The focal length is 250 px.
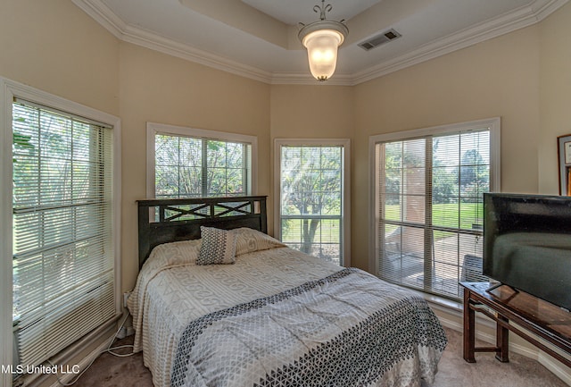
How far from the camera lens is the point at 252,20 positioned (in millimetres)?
2533

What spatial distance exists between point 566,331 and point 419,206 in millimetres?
1601

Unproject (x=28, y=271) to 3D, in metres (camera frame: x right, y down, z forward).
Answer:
(-1.61, 0.49, 1.59)

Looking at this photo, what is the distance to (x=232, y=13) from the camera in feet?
7.85

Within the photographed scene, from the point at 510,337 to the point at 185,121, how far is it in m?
3.76

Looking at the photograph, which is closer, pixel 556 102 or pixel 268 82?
pixel 556 102

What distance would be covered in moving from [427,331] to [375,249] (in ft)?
5.15

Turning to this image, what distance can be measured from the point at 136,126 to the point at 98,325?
181 cm

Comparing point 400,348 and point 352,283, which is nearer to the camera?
point 400,348

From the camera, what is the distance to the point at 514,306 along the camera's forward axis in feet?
5.73

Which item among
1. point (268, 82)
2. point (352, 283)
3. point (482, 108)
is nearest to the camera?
point (352, 283)

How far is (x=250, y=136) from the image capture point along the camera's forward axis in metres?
3.28

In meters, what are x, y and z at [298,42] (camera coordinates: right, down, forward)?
(0.14, -1.65, 2.78)

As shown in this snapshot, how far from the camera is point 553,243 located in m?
1.61

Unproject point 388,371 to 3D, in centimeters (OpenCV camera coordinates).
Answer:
(62, 106, 152)

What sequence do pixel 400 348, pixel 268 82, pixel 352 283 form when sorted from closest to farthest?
1. pixel 400 348
2. pixel 352 283
3. pixel 268 82

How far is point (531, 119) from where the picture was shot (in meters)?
2.16

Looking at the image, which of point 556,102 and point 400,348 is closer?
point 400,348

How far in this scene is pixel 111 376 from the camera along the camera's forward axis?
6.24 ft

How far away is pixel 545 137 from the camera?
2066mm

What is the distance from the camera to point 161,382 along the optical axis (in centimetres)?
156

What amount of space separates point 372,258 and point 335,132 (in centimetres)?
174

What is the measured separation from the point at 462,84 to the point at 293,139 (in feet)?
6.32
